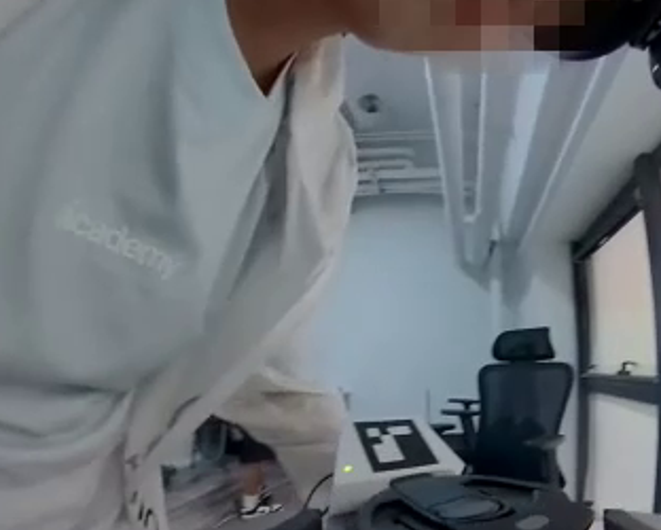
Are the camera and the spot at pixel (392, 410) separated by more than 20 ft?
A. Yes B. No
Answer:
B
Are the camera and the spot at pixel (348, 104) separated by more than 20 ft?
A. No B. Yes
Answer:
A
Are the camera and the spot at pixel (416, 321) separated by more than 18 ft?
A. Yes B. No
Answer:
B
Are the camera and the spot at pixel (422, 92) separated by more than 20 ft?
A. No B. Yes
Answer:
A
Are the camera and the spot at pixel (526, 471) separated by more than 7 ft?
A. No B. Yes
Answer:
A
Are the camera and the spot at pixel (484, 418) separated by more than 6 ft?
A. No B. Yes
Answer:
A
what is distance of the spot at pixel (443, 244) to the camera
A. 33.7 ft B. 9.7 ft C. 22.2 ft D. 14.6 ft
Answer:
B
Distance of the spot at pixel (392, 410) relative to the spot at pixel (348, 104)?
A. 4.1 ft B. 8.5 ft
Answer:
B
